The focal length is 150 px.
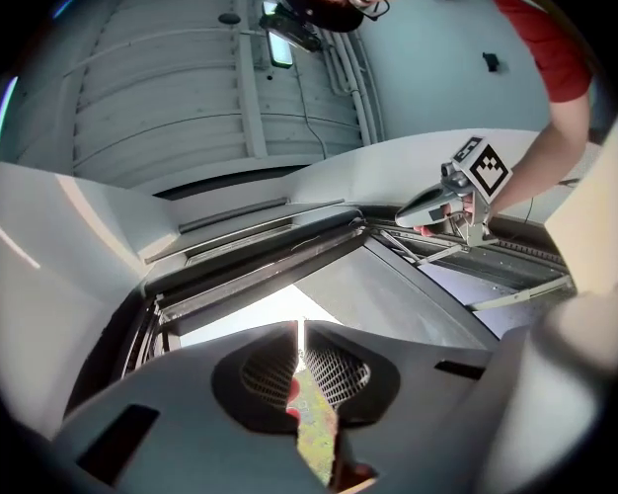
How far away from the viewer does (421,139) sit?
1.049ft

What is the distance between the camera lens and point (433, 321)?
1.086 feet

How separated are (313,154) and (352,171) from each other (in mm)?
918

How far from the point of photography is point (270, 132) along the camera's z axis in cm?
114.8

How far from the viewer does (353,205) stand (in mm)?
606

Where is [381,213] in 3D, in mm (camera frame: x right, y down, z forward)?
(258, -118, 496)

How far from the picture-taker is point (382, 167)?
0.460 metres

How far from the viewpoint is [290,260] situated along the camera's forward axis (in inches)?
14.45

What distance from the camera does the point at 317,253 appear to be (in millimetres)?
415

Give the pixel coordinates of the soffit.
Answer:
(260, 252)

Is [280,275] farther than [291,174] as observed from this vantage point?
No

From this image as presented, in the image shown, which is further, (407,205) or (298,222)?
(298,222)

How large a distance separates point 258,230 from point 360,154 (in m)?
0.739

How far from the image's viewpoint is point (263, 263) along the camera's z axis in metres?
0.332

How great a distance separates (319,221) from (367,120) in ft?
6.040

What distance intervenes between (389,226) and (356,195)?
0.736 feet

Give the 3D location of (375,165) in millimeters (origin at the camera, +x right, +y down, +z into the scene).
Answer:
(241, -295, 478)

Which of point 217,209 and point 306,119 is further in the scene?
point 306,119
